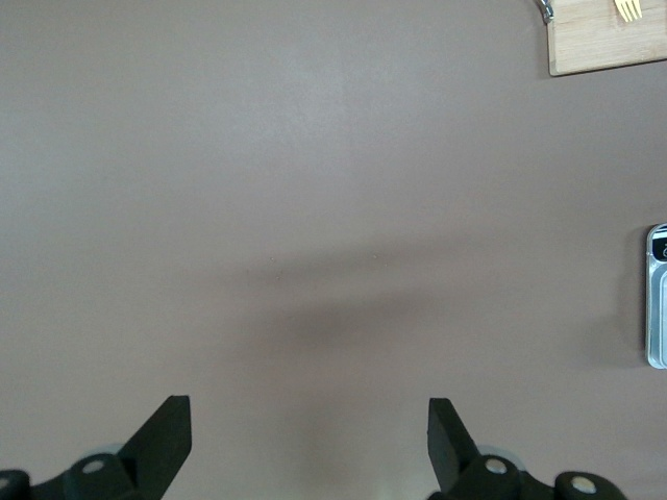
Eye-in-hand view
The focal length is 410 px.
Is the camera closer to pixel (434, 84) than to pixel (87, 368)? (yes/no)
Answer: yes
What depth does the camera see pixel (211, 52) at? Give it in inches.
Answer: 18.9 in
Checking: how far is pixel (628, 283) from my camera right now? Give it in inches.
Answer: 21.3 in
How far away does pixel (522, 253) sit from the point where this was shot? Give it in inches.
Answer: 21.0 in
